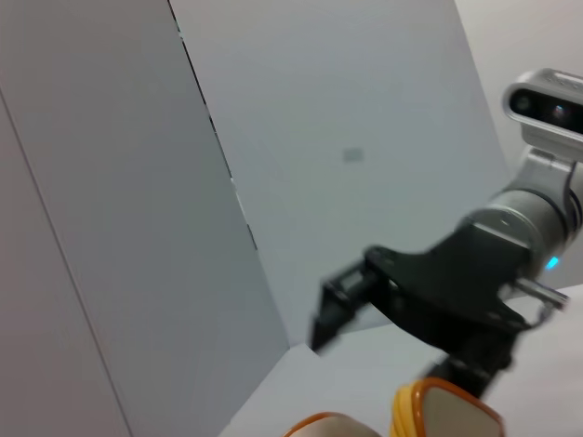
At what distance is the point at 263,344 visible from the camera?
2.839 ft

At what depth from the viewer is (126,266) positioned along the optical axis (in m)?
0.634

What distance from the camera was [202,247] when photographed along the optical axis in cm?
78.7

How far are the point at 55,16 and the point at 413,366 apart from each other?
0.591 meters

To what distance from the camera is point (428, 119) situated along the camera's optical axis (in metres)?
0.818

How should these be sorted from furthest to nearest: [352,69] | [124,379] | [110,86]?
[352,69] > [110,86] > [124,379]

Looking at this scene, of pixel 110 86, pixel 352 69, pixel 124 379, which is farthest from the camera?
pixel 352 69

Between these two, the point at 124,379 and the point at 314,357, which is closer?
the point at 124,379

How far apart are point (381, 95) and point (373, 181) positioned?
0.127 metres

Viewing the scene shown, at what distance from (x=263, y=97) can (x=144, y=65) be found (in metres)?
0.187

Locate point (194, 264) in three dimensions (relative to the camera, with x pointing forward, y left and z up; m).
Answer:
(0.757, 0.130, -0.062)

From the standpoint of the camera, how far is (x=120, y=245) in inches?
24.97

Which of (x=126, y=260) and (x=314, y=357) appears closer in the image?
(x=126, y=260)

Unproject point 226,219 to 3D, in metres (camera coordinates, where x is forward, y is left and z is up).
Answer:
(0.875, 0.101, -0.002)

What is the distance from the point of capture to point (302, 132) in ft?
2.875

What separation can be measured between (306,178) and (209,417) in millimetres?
383

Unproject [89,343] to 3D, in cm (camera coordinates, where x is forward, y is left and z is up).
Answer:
(54.8, 19.5, -12.1)

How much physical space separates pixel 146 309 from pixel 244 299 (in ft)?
0.750

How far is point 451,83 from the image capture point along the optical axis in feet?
2.625

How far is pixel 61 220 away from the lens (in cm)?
56.6

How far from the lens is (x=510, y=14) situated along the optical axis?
2.461 ft

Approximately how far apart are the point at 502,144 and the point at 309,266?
1.115ft

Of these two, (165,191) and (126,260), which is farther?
(165,191)
